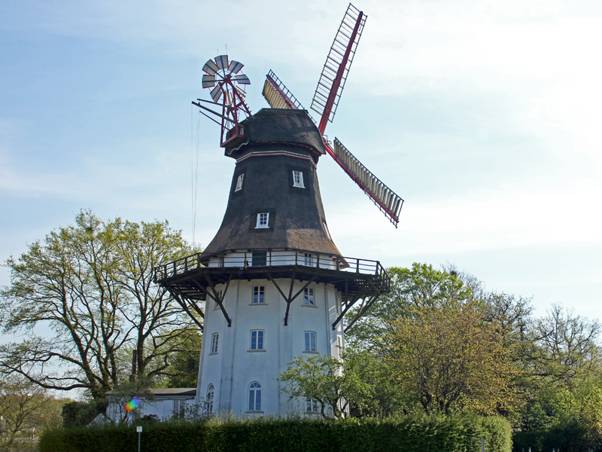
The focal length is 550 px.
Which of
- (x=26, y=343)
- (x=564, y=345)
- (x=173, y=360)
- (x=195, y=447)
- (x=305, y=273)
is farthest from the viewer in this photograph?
(x=564, y=345)

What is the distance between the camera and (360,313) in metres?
28.2

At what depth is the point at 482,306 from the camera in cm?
3317

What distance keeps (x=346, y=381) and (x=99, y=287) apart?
17784mm

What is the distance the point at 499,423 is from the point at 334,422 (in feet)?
28.6

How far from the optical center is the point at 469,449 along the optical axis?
21.5 m

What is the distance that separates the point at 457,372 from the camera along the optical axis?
23.4 metres

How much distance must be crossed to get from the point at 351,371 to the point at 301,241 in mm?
7984

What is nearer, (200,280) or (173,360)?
(200,280)

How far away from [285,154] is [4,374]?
19.8 meters

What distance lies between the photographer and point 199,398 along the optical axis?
26673 mm

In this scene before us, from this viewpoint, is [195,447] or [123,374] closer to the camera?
[195,447]

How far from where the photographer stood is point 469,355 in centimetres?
2346

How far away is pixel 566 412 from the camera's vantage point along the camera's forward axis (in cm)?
3392

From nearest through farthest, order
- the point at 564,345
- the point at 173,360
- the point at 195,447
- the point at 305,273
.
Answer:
the point at 195,447 < the point at 305,273 < the point at 173,360 < the point at 564,345

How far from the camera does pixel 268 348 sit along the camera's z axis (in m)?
25.6

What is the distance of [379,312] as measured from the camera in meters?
37.0

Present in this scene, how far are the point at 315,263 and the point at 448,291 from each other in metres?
12.6

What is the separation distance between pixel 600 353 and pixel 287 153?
1341 inches

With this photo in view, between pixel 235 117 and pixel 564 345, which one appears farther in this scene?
pixel 564 345

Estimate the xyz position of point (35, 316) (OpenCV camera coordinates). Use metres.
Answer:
(-15.25, 5.21, 31.10)

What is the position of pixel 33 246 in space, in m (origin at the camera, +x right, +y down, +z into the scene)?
(-15.72, 1.21, 31.80)

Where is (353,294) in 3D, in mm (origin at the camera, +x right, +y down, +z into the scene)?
(2897, 3778, 30452)
